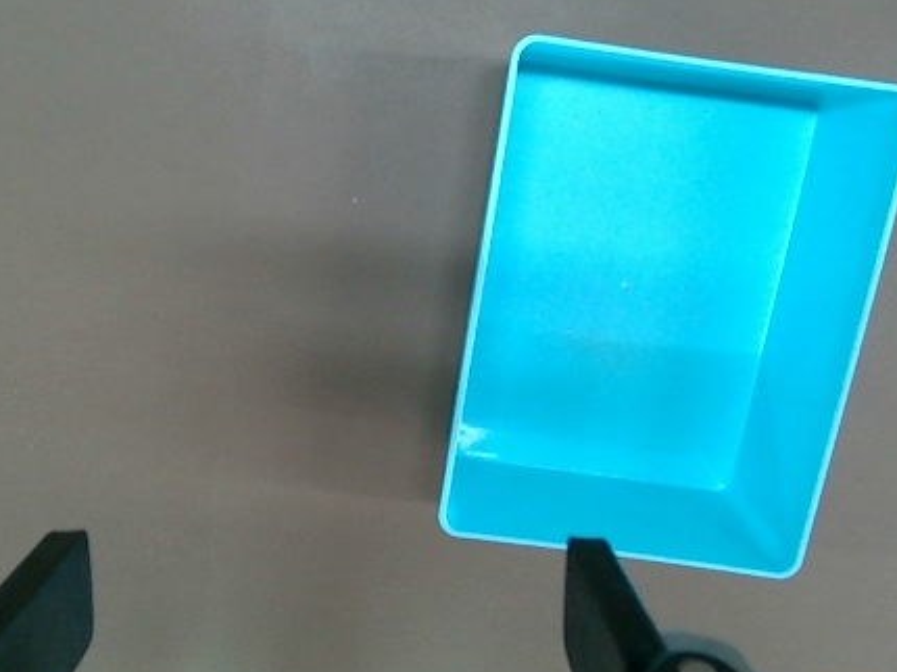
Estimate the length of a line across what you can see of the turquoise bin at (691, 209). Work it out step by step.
Physical size ≈ 25.3 cm
Edges: (476, 278), (863, 339)
Apparent size = √((863 - 476)² + (339 - 278)²) = 392 px
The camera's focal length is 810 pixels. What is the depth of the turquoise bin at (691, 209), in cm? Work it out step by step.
Distance from the camera = focal length · physical size / apparent size = 810 · 25.3 / 392 = 52.3 cm
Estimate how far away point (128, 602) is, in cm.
66.1
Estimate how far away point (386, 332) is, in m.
0.61
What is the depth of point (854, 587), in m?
0.64
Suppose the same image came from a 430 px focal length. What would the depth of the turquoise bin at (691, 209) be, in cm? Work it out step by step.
Distance from the camera = focal length · physical size / apparent size = 430 · 25.3 / 392 = 27.8 cm
